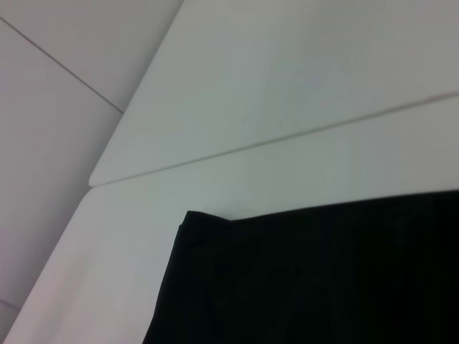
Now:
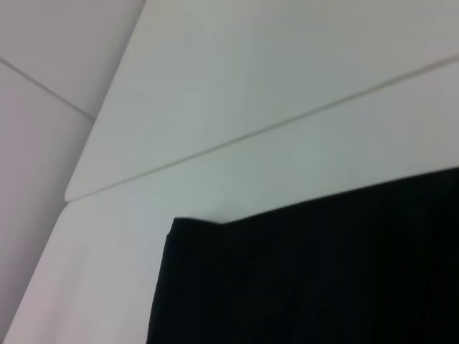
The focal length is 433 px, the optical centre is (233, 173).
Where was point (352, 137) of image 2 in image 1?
[355, 154]
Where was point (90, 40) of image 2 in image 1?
[126, 38]
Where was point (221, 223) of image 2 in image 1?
[230, 220]
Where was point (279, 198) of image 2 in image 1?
[284, 203]
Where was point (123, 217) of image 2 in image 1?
[141, 207]
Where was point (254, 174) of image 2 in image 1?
[265, 178]
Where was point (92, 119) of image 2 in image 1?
[122, 112]
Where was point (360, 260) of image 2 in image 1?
[347, 263]
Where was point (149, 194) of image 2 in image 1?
[167, 188]
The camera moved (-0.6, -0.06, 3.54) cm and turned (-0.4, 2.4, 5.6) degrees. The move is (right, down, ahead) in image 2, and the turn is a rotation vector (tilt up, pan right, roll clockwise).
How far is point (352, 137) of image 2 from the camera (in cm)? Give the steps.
Match in image 1: (355, 154)
Lens distortion: small
With the camera's turn undone = (355, 154) rotated by (0.4, -2.4, -5.6) degrees = (333, 140)
Parallax in x = 333 - 352 = -19 px
Pixels from centre = 333 - 233 = 100 px
Depth = (focal length * move right - pixels from centre * move ahead) / parallax = (433 * (-0.6) - 100 * 3.54) / (-19) = (-259.8 - 354) / (-19) = -613.8 / (-19) = 32.3 cm
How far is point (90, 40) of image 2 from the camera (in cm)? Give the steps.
Match in image 1: (126, 38)
Lens distortion: small
With the camera's turn undone = (126, 38) rotated by (0.4, -2.4, -5.6) degrees = (93, 45)
Parallax in y = 45 - 40 = 5 px, too small to triangulate
Depth: about 83.0 cm
